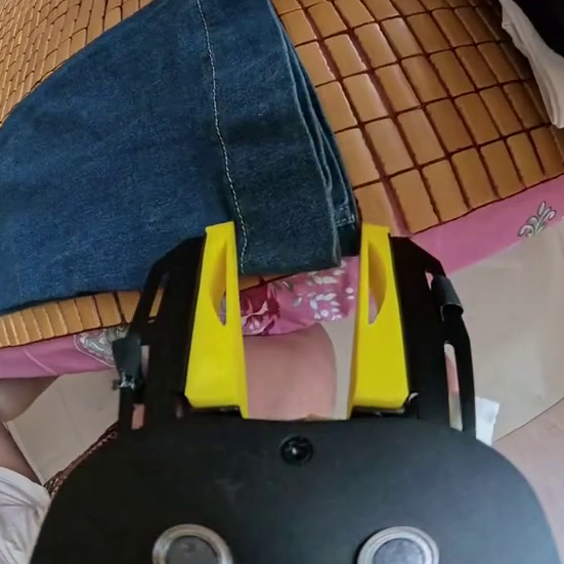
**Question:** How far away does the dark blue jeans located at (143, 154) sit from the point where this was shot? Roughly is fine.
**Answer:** 18cm.

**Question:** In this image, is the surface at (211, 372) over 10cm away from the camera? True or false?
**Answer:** False.

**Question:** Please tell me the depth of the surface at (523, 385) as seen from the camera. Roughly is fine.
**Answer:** 66cm.

